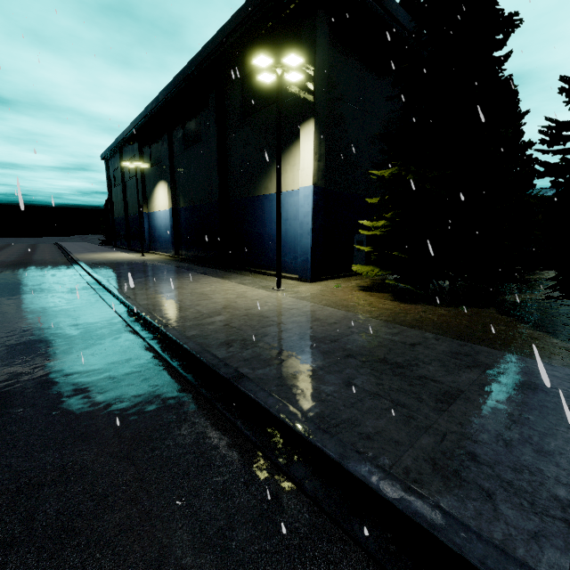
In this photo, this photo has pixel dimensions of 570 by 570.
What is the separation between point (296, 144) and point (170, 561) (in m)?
17.3

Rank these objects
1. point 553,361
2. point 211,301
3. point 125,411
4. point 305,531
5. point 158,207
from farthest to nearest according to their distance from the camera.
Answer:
point 158,207 > point 211,301 > point 553,361 > point 125,411 > point 305,531

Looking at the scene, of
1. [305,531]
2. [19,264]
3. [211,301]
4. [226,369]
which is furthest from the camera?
[19,264]

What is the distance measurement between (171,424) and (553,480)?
480 centimetres

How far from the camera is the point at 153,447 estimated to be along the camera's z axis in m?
3.87

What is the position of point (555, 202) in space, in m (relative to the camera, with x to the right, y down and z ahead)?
(8.26, -2.52, 8.71)

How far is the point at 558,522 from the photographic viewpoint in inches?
104

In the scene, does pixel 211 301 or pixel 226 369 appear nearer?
pixel 226 369

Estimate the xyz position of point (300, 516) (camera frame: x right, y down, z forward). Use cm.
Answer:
(16, 239, 295)

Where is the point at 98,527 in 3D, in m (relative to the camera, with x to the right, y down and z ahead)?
(-1.85, 2.40, 2.82)

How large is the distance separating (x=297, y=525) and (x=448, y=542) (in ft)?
4.43

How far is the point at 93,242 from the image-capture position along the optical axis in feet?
227

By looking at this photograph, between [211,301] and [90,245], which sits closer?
[211,301]

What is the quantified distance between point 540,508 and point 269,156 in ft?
61.5

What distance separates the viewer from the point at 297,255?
1717 centimetres

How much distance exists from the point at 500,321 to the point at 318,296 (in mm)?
6495

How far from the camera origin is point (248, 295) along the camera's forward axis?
1202cm

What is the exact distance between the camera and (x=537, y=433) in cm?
381

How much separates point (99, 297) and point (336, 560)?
13282mm

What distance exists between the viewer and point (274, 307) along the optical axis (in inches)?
396

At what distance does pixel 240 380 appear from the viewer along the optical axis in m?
5.05

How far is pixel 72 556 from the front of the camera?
8.43 ft

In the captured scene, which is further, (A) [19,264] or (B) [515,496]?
(A) [19,264]
